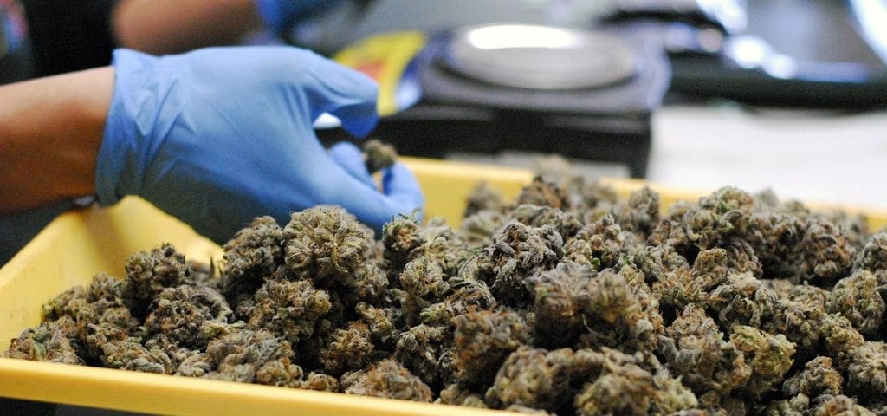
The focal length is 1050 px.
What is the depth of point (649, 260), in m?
0.47
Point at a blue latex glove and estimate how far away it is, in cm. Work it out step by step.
Location: (242, 139)
Opposite edges: (109, 123), (415, 179)
Apparent size = √((415 - 109)² + (179 - 123)²) = 311 px
True size ≈ 16.0 cm
Depth = focal length · true size / apparent size = 1050 · 16.0 / 311 = 54.0 cm
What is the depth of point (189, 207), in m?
0.54
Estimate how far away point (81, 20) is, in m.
0.76
